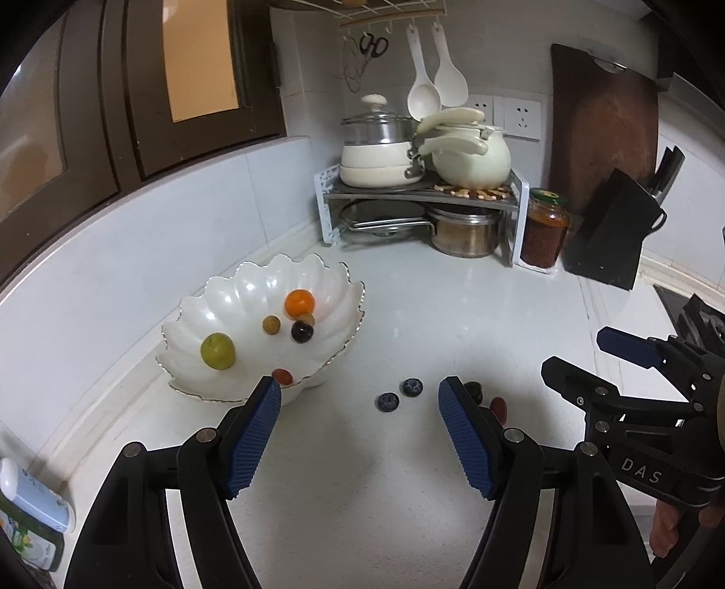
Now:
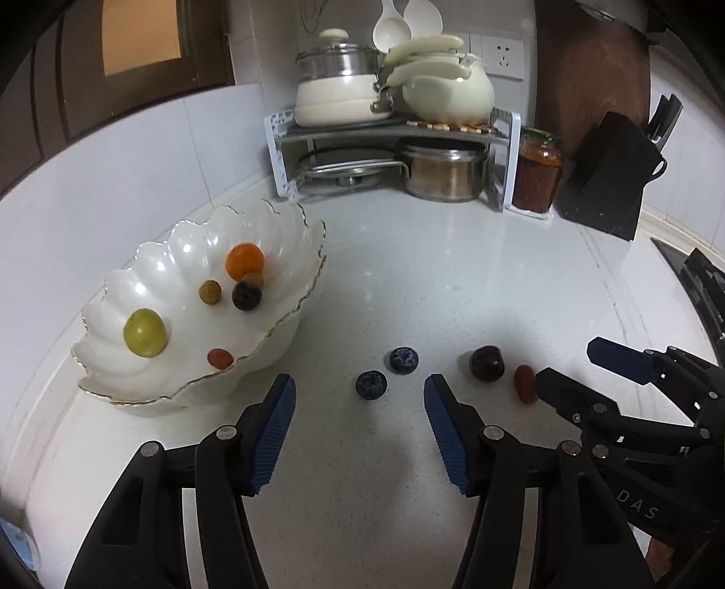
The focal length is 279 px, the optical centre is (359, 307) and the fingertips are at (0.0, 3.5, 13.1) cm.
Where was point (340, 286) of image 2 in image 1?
[373, 323]
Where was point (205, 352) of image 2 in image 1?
[269, 370]
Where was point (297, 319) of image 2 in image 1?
[343, 354]
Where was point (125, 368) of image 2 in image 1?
[201, 376]
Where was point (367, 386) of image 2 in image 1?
[385, 402]
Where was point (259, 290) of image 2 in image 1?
[312, 327]
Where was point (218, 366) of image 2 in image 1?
[282, 382]
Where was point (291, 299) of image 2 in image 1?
[337, 337]
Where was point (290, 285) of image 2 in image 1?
[336, 326]
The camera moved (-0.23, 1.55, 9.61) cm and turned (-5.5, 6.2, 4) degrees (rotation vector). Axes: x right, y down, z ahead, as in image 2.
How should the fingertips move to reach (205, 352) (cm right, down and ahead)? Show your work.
Same point in image 1: (269, 370)
Lens distortion: too large to triangulate
Depth by eye ≈ 23.1 cm
Right of the camera ≈ -14.4 cm
Down from the camera ≈ 4.2 cm
From the fingertips = (right, down, depth) - fingertips = (-14.4, 4.2, 23.1) - (0.0, 3.5, 13.1) = (-14.4, 0.7, 10.0) cm
Would the fingertips close on that exact spot? no
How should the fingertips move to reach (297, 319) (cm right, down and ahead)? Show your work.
Same point in image 1: (343, 354)
Lens distortion: too large to triangulate
Depth by eye ≈ 18.0 cm
Right of the camera = (x - centre x) × depth / focal length = (297 - 359) × 18.0 / 279 = -4.0 cm
Down from the camera = (y - centre y) × depth / focal length = (319 - 307) × 18.0 / 279 = 0.8 cm
From the fingertips = (right, down, depth) - fingertips = (-4.0, 0.8, 18.0) - (0.0, 3.5, 13.1) = (-4.0, -2.7, 4.9) cm
Would the fingertips close on that exact spot? no
